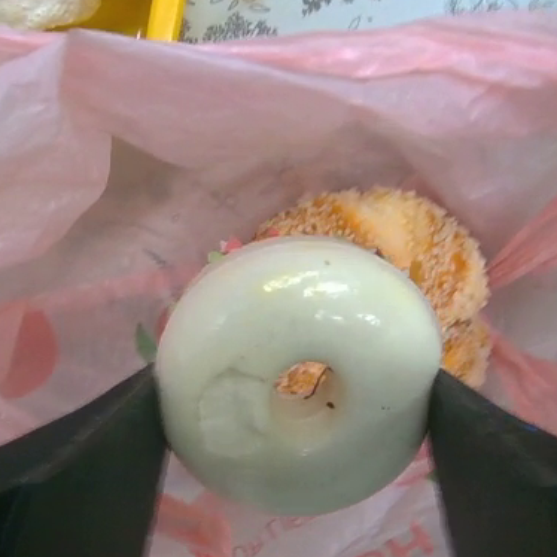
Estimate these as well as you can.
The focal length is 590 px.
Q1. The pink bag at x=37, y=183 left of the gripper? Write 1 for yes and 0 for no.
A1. 1

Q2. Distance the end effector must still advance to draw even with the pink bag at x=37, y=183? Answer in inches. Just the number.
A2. 1.0

